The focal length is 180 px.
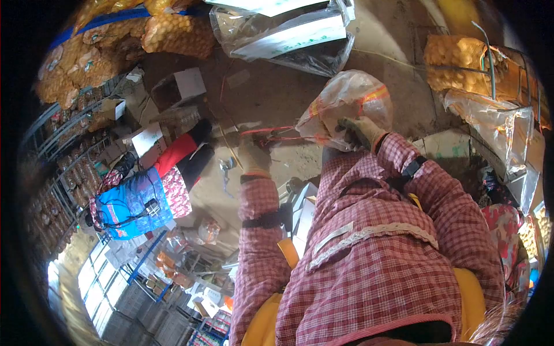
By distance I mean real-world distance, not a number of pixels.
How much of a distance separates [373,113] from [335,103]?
0.129 meters

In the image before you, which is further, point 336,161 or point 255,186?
point 336,161

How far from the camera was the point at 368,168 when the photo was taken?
1.775 feet

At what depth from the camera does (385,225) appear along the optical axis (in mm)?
176

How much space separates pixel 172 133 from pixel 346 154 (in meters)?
1.251

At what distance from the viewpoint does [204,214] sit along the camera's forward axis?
220.9 centimetres

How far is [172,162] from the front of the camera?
36.90 inches

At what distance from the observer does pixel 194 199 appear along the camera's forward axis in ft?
6.897

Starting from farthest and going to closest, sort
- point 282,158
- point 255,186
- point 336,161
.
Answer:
point 282,158, point 336,161, point 255,186

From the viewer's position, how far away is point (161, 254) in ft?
7.740

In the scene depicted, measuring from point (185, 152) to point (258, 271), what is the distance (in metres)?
1.038

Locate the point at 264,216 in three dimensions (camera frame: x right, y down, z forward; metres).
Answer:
(-0.050, 0.086, 0.381)

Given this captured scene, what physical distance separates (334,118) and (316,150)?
0.702 meters

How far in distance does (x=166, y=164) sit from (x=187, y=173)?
0.263 metres

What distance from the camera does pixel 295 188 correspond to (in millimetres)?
1198

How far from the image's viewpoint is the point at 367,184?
367 mm

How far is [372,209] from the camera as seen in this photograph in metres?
0.234

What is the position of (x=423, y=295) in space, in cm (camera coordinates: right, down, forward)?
(10.9, 9.5, 8.5)

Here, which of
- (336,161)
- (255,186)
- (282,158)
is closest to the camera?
(255,186)

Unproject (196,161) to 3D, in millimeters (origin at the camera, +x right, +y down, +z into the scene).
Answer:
(-713, -126, 1262)

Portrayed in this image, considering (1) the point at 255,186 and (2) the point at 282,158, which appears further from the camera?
(2) the point at 282,158

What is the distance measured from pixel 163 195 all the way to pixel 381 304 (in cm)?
106.4
